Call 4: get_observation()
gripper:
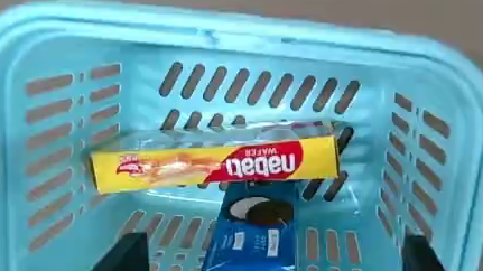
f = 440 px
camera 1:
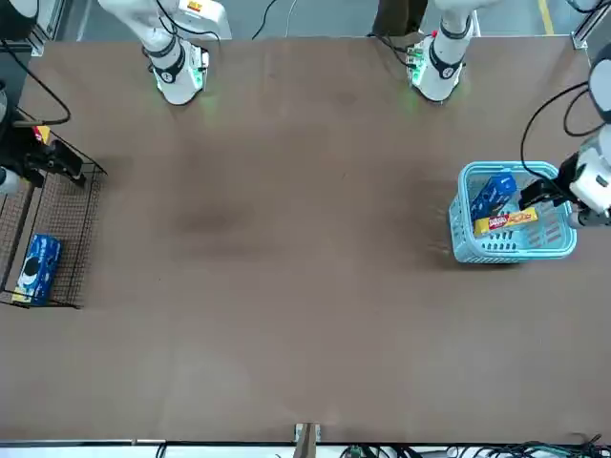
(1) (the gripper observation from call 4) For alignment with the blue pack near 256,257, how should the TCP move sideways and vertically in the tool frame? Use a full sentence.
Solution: Along its own axes, the gripper should go toward the blue pack near 256,257 by 0.024 m left and 0.070 m down.
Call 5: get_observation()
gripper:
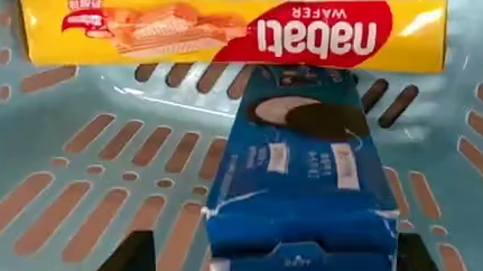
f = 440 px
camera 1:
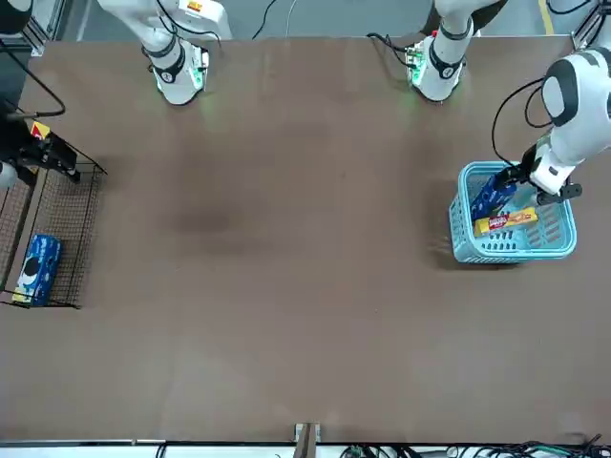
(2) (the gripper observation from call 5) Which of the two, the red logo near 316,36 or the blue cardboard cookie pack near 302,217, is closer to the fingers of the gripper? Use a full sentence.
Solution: When the red logo near 316,36 and the blue cardboard cookie pack near 302,217 are compared by distance to the fingertips, the closer is the blue cardboard cookie pack.
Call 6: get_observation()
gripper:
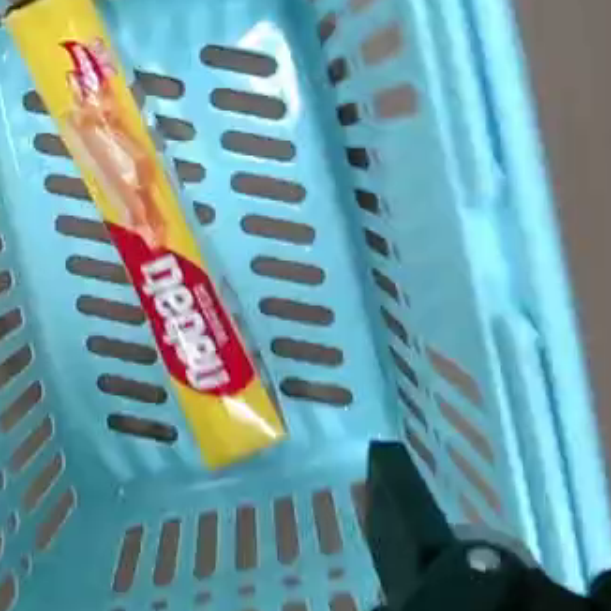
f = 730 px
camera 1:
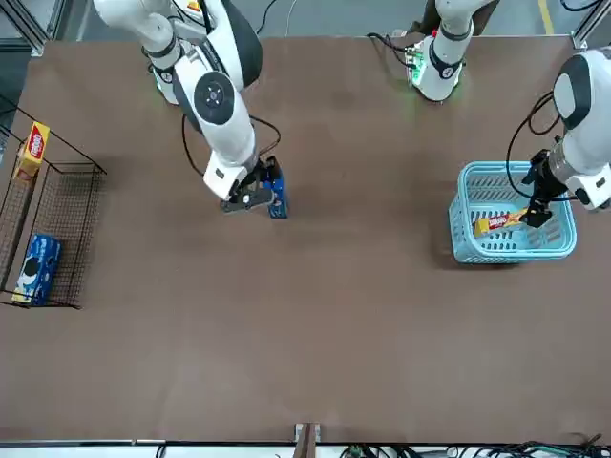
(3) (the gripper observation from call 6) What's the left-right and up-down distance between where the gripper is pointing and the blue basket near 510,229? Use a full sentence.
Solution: For a straight-on approach to the blue basket near 510,229, shift the end effector 0.091 m right and 0.042 m up.
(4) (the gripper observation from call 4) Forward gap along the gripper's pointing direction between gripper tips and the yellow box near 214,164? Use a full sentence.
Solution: Only counting the approach direction, the yellow box near 214,164 is forward of the fingertip plane by 0.186 m.
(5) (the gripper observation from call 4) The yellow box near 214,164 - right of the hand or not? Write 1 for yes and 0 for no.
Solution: 0
